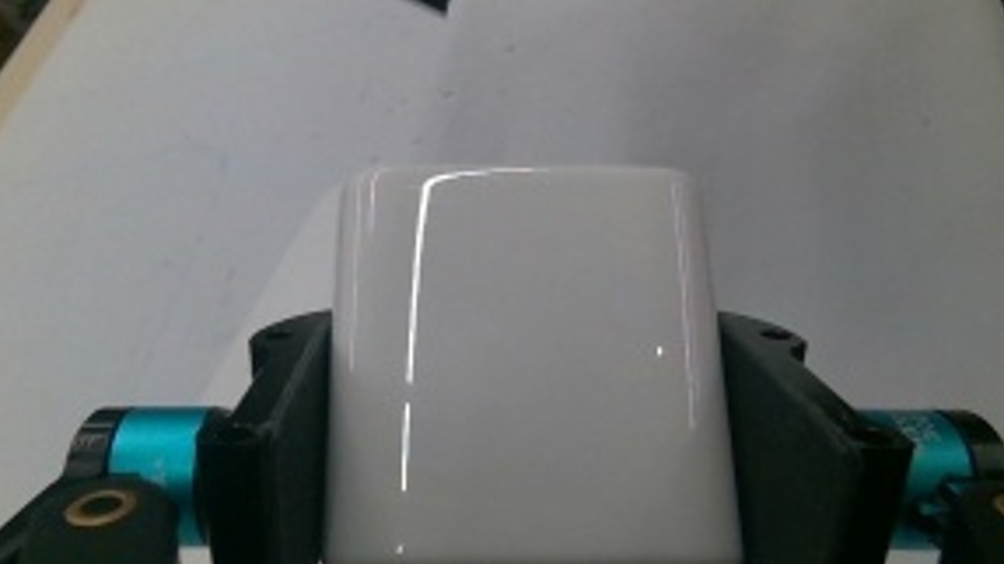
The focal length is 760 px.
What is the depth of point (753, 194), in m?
0.24
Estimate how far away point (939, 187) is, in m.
0.22
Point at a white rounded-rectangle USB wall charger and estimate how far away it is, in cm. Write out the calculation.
Position in the image: (529, 436)
Edge pixels: (334, 371), (718, 371)
Size in pixels = 718 - 334 = 384 px
Physical size: about 4.8 cm
Depth = focal length * physical size / size in pixels = 760 * 4.8 / 384 = 9.5 cm
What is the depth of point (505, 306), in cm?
9.5
